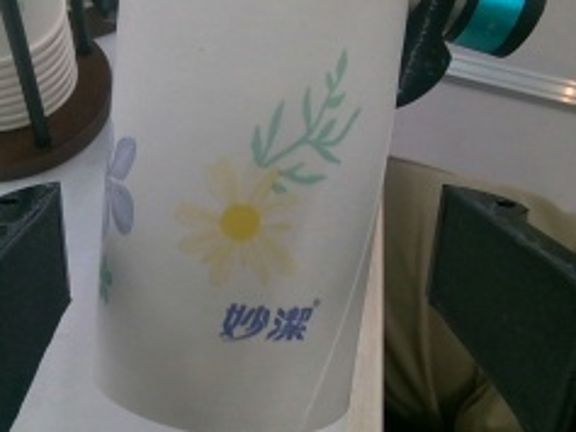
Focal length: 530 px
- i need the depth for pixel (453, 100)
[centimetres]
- 118.6 centimetres
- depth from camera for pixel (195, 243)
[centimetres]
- 8.7 centimetres
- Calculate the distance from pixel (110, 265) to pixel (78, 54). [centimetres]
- 20.5 centimetres
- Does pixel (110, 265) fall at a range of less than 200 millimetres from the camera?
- Yes
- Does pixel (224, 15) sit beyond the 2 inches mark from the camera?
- Yes
